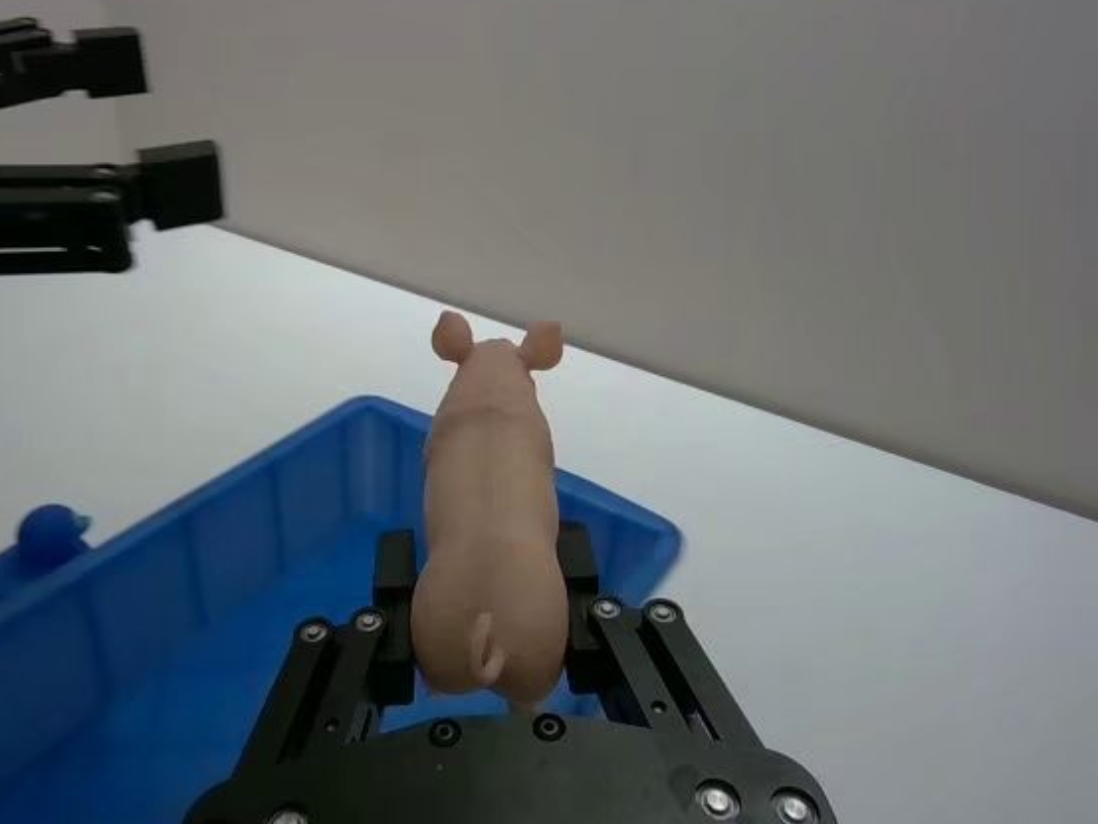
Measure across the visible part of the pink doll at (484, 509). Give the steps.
True size: about 2.7 cm
Edge pixels: (425, 505), (557, 515)
Size in the image = sqrt((557 - 425)^2 + (515 - 505)^2) = 132 px
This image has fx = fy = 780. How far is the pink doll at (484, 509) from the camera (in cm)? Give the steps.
Distance = focal length * true size / size in the image = 780 * 2.7 / 132 = 16.0 cm
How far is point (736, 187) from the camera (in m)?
0.51
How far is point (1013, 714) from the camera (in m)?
0.34
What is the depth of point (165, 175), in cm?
18.2
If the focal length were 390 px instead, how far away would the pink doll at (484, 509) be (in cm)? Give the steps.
Distance = focal length * true size / size in the image = 390 * 2.7 / 132 = 8.0 cm
